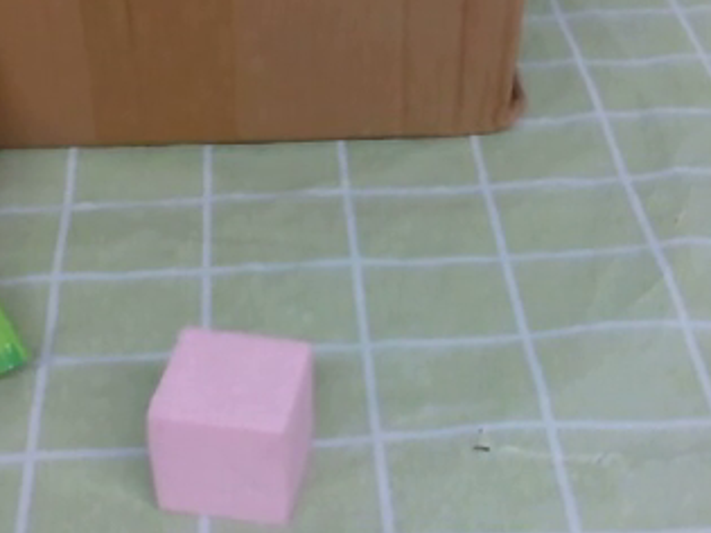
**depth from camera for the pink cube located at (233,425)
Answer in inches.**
Roughly 13.6 in

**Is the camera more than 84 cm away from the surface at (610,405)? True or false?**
False

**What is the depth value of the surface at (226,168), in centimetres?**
Roughly 50.0 cm

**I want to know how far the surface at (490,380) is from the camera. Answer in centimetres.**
Roughly 41.5 cm

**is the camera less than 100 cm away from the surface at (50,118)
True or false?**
True

